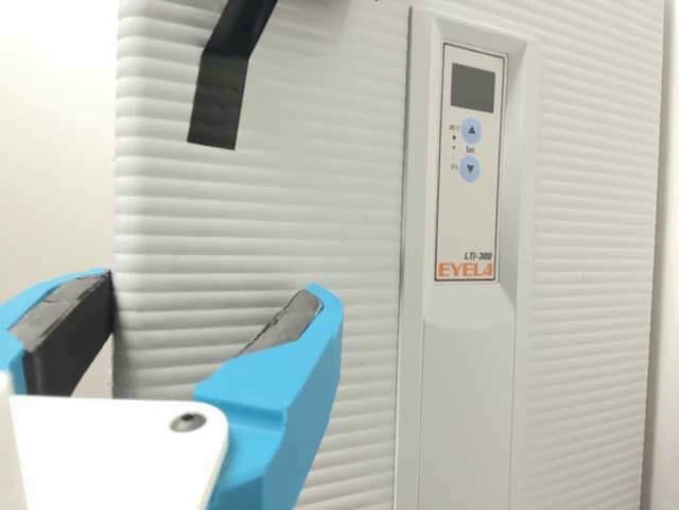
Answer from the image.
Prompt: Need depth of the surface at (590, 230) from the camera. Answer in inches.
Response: 7.4 inches

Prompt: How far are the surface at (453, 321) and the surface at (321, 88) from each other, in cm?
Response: 8.2 centimeters

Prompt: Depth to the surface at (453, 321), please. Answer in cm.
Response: 15.5 centimeters

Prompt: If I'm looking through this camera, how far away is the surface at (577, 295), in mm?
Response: 186 millimeters

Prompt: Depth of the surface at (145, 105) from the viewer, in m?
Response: 0.112 meters

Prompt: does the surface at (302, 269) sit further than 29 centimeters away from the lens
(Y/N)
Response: N

